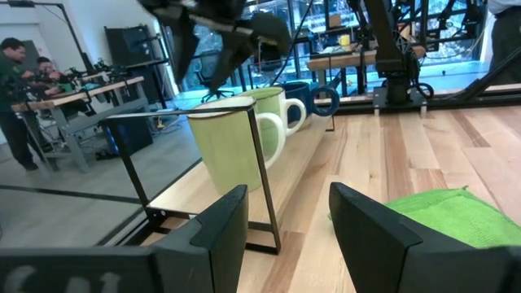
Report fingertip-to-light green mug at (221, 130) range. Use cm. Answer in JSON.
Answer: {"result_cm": 22.2}
